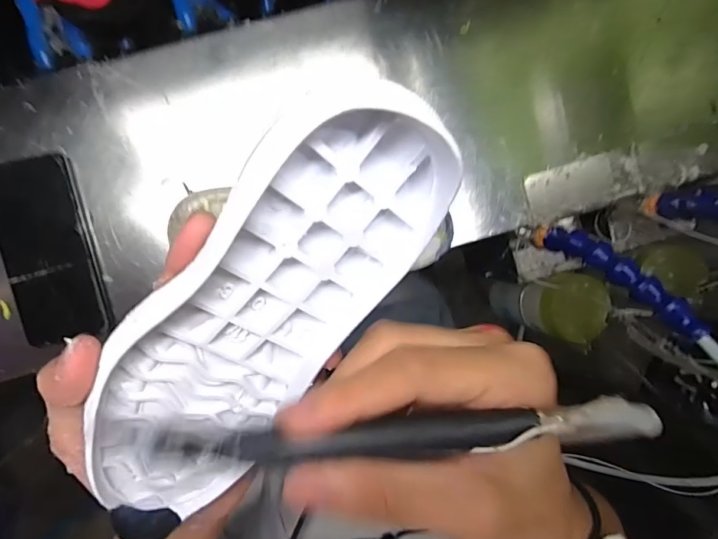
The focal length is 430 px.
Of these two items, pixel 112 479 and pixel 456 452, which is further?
pixel 112 479

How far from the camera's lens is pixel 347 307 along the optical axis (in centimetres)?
16.5

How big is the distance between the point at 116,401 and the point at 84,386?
17 mm

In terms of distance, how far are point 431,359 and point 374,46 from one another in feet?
1.100

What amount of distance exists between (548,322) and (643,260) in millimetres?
127

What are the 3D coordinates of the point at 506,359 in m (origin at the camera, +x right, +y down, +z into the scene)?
(0.050, 0.031, 0.151)

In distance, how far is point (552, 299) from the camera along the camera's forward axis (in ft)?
1.520

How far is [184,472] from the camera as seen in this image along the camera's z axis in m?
0.191

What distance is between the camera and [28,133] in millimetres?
363

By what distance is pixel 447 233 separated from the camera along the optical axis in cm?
38.6

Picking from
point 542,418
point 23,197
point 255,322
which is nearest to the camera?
point 542,418

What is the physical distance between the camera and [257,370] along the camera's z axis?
0.588ft

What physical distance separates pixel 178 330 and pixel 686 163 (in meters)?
0.493

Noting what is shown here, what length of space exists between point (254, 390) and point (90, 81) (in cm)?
34.1

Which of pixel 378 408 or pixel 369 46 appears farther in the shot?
pixel 369 46

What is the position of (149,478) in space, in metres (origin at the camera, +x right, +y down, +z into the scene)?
(-0.092, 0.091, 0.184)

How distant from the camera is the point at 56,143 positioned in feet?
1.203

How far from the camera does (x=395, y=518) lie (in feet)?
0.446

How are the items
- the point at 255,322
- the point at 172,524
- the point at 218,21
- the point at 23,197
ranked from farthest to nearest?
the point at 218,21
the point at 23,197
the point at 172,524
the point at 255,322

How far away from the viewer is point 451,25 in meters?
0.391

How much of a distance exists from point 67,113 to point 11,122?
0.048 meters

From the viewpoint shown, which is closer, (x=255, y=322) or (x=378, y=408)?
(x=378, y=408)

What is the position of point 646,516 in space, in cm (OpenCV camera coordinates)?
(45.9, 39.6, 71.4)
